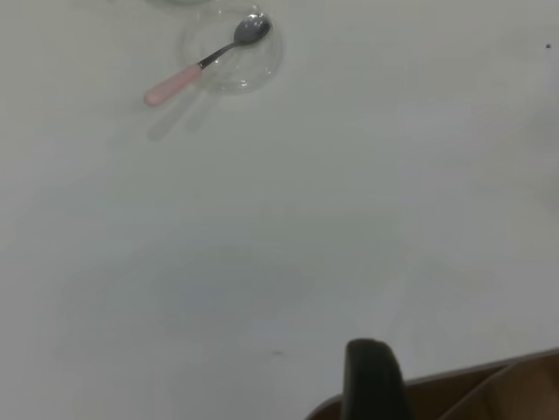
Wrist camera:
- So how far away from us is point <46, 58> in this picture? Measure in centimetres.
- Somewhere near 58.9 cm.
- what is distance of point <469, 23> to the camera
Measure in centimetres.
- 60.5 cm from the camera.
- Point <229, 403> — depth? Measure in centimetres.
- Depth: 46.3 cm.
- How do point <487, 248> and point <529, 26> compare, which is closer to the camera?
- It looks like point <487, 248> is nearer.
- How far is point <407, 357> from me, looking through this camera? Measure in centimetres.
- Roughly 47.8 cm from the viewpoint.
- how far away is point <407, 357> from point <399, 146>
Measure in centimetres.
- That's roughly 16.8 cm.
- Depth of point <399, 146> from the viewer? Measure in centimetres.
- Roughly 55.2 cm from the viewpoint.
